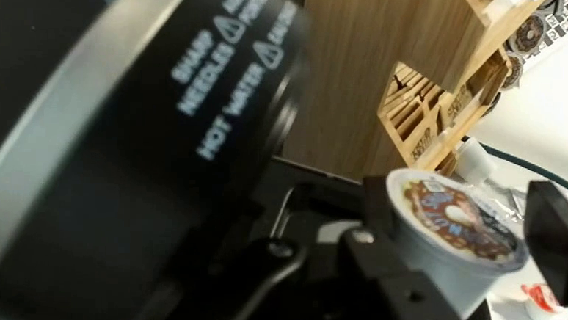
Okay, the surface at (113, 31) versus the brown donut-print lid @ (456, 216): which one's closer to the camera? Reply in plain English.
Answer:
Pretty sure it's the surface at (113, 31).
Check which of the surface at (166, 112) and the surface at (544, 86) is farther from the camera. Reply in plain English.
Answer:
The farther one is the surface at (544, 86).
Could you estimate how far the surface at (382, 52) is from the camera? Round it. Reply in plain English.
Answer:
It's roughly 33 cm from the lens.
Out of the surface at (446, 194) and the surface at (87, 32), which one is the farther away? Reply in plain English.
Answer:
That would be the surface at (446, 194).
